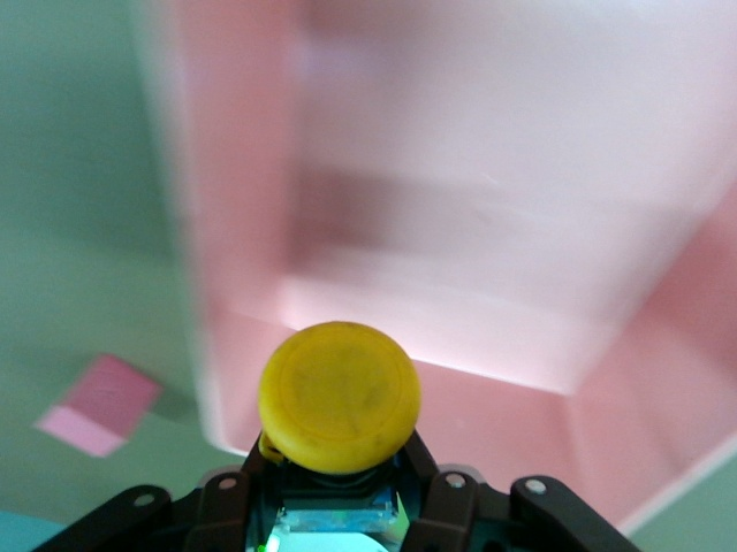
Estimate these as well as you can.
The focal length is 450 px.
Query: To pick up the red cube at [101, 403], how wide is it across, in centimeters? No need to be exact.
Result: 7 cm or so.
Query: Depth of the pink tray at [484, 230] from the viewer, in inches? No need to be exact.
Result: 10 in from the camera.
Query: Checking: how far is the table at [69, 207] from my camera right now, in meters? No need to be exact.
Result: Around 0.31 m.
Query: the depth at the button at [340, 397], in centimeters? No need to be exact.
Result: About 10 cm.
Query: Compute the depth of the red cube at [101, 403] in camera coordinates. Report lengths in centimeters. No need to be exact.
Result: Estimated at 39 cm.
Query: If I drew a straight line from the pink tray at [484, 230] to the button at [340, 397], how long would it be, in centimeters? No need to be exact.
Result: 18 cm or so.
